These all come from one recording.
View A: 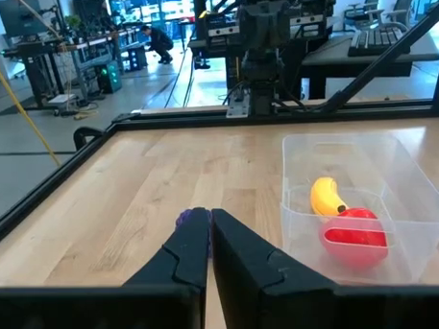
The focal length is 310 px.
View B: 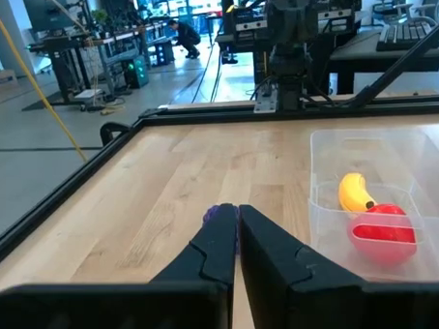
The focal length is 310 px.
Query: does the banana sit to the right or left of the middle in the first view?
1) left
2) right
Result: 2)
